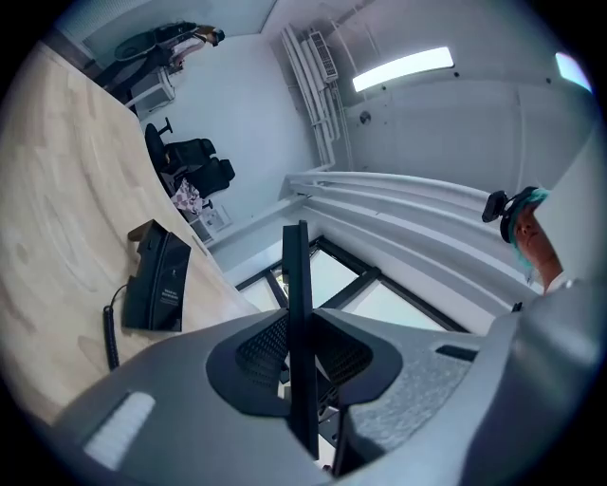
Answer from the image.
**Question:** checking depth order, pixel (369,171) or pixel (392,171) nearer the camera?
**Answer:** pixel (392,171)

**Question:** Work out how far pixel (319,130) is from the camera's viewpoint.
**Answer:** 216 centimetres

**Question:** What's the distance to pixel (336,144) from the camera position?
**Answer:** 229 centimetres

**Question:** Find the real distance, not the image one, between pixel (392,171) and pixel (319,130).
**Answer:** 143 centimetres

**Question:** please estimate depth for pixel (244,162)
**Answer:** 211 centimetres

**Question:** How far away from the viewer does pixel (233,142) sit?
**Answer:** 190 centimetres

